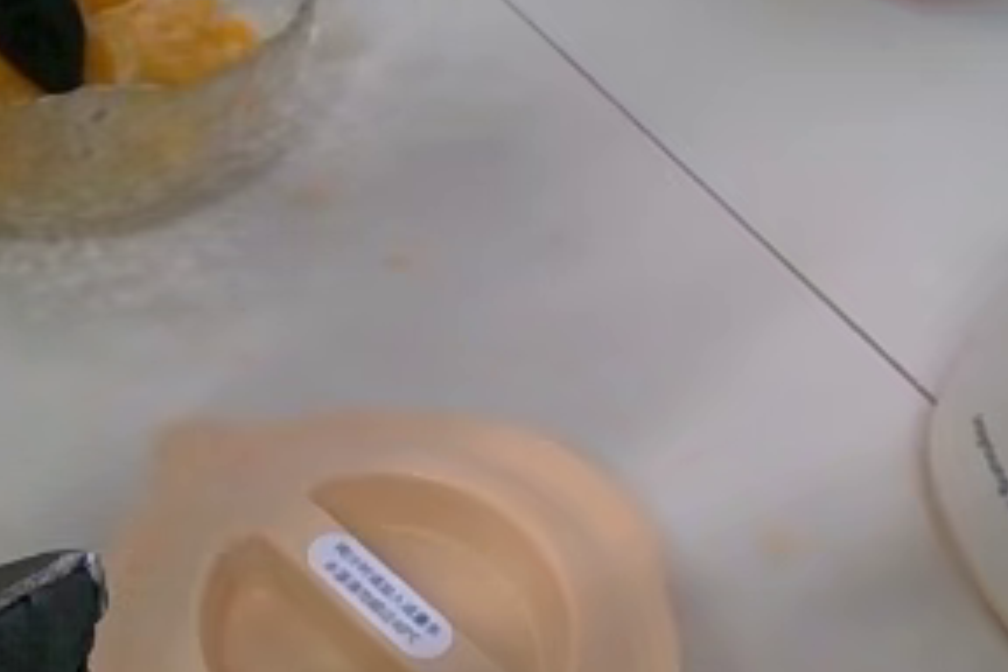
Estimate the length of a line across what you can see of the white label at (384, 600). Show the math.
Real size ≈ 3.7 cm
Opposite edges: (320, 541), (441, 652)
Size in the image = √((441 − 320)² + (652 − 541)²) = 164 px
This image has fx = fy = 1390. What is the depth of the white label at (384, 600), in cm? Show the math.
Depth = focal length × real size ÷ size in the image = 1390 × 3.7 ÷ 164 = 31.4 cm
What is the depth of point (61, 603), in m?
0.092
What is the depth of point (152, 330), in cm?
37.6
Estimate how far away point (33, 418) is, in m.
0.352
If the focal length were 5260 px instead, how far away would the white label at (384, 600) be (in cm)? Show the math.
Depth = focal length × real size ÷ size in the image = 5260 × 3.7 ÷ 164 = 118.7 cm
